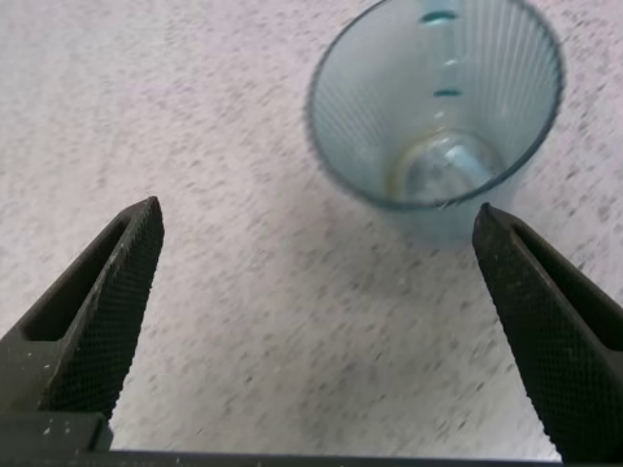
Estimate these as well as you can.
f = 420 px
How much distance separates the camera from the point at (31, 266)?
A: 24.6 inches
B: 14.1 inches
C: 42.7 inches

B

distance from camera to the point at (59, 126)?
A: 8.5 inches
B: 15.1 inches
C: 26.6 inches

B

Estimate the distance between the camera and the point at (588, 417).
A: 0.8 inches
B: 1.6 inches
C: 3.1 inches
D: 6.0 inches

C

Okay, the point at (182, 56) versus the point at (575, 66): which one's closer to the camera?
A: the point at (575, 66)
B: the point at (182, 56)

A

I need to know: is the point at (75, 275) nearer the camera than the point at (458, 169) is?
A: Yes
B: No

A

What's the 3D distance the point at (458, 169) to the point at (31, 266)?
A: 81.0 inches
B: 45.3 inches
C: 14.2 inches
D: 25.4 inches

C

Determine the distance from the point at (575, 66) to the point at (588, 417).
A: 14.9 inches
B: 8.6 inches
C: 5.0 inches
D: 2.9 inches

B

